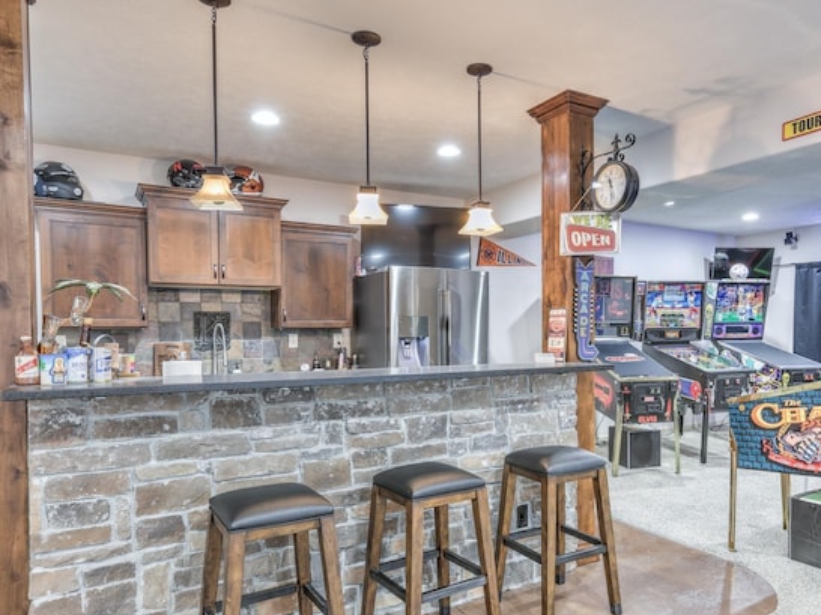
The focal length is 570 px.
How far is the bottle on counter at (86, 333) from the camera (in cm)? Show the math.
Edge pixels: (88, 317), (84, 346)
Physical span: about 10.9 cm
Apparent span = sqrt((88 - 84)^2 + (346 - 317)^2) = 29 px
Depth = focal length * physical span / apparent span = 570 * 10.9 / 29 = 214.2 cm
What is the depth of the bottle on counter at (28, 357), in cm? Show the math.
Edge pixels: (25, 335), (27, 385)
Physical span: about 16.0 cm
Apparent span = sqrt((27 - 25)^2 + (385 - 335)^2) = 50 px
Depth = focal length * physical span / apparent span = 570 * 16.0 / 50 = 182.4 cm
